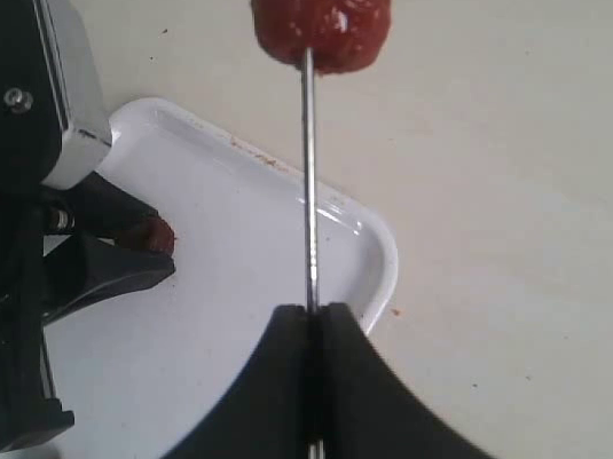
depth of pixel 489,429
Answer in centimeters. Answer: 23.3
For this image, determine the depth of pixel 352,90. Answer in centimeters. Answer: 29.8
What's the depth to pixel 68,173? Answer in centimeters. Answer: 16.2
please estimate depth for pixel 238,308
Answer in centimeters. Answer: 27.9
Length of the straight line joining pixel 283,23 and pixel 68,173? Answer in centimeters. Answer: 9.3
Work out how far pixel 123,253 is from the camera's viewpoint. Answer in centimeters. Answer: 24.4
Which one's nearer, pixel 484,305 or pixel 283,23? Answer: pixel 283,23
In three-dimensional space, how far apart are pixel 123,253 and pixel 352,90? Answer in centimeters. Answer: 14.4
